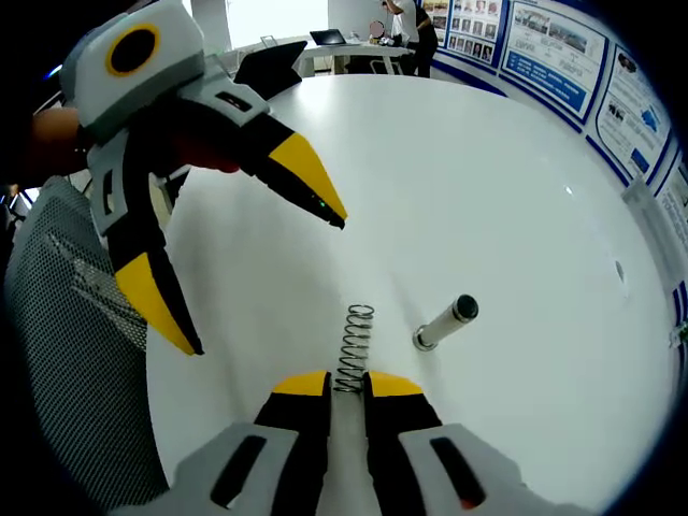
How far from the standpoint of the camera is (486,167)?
227mm

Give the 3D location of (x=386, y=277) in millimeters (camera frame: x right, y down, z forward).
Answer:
(26, 9, 152)

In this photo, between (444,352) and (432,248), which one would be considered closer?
(444,352)

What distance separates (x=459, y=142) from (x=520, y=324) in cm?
24.9

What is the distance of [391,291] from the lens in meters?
0.147

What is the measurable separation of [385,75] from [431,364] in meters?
0.670

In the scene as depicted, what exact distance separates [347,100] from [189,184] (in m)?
0.295

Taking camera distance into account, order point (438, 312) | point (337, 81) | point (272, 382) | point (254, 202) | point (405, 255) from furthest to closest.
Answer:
point (337, 81) → point (254, 202) → point (405, 255) → point (438, 312) → point (272, 382)

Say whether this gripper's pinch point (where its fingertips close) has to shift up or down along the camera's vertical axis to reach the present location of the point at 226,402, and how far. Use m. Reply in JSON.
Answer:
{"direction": "down", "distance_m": 0.025}

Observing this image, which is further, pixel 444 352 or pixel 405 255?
pixel 405 255

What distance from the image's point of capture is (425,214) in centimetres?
18.2

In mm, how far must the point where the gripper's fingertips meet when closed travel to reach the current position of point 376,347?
18

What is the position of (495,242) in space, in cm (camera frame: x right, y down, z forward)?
(12.8, -2.0, 16.8)

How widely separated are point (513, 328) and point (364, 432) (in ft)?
0.410

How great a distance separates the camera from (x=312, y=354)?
0.127 metres

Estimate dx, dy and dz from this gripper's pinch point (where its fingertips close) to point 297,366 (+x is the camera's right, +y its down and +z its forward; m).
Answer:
(-0.034, -0.002, -0.002)

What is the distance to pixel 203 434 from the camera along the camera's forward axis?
0.094m

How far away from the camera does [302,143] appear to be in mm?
91

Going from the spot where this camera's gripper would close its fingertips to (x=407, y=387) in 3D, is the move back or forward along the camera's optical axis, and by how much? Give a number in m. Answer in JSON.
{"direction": "back", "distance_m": 0.043}

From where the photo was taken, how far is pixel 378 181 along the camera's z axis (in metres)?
0.203

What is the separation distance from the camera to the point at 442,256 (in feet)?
0.528

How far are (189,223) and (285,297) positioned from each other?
13.7 cm

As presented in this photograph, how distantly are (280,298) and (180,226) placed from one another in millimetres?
144

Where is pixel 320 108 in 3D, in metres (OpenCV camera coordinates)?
(-0.045, -0.258, 0.307)

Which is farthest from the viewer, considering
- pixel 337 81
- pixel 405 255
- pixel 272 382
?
pixel 337 81

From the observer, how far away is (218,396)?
110mm

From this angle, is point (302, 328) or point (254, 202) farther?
point (254, 202)
